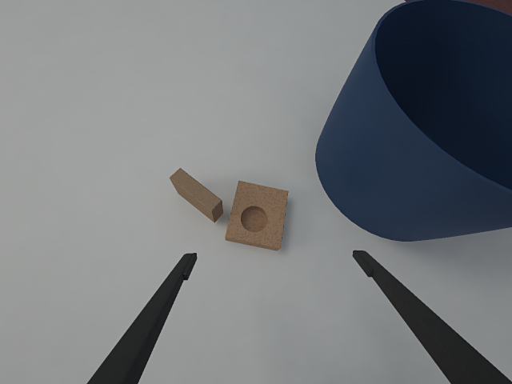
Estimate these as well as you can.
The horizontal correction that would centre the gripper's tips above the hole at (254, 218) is 49 millimetres.
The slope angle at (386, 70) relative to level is 87°.
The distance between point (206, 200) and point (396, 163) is 164 millimetres.
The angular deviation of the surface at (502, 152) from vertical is 4°.
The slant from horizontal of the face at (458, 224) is 88°.
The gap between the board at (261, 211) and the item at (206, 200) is 9 millimetres.
